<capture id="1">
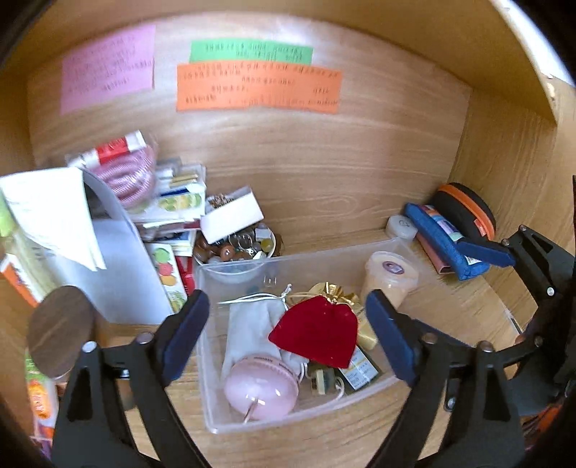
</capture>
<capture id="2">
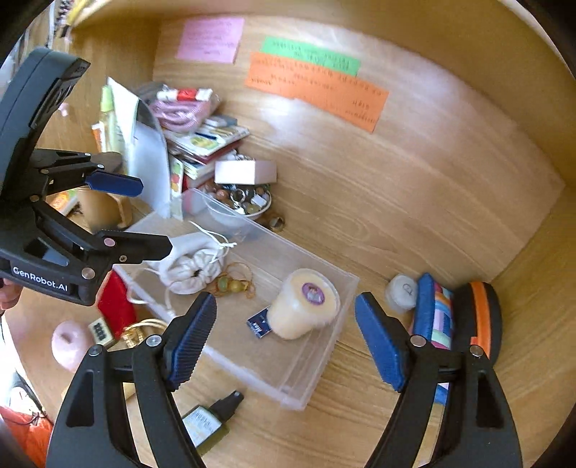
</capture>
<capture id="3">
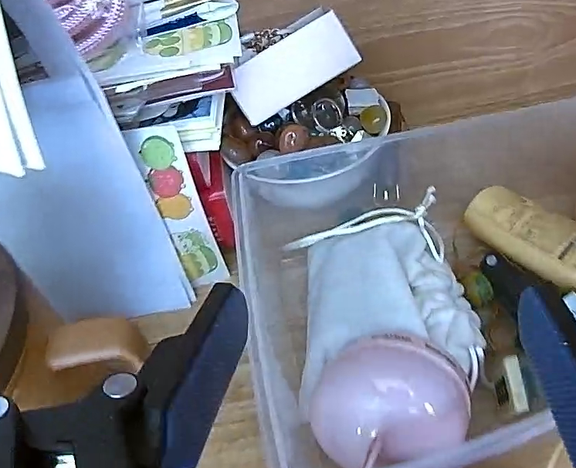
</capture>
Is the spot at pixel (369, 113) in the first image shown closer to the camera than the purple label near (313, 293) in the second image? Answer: no
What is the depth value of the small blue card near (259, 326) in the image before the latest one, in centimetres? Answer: 24.7
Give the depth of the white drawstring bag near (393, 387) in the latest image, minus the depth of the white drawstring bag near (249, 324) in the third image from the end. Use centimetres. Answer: -3.6
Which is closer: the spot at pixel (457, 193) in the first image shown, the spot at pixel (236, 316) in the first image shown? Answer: spot at pixel (236, 316) in the first image shown
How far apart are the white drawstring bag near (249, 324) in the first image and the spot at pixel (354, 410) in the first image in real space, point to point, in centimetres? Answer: 14.3
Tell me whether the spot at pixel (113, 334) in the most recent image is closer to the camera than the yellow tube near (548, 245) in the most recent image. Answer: yes
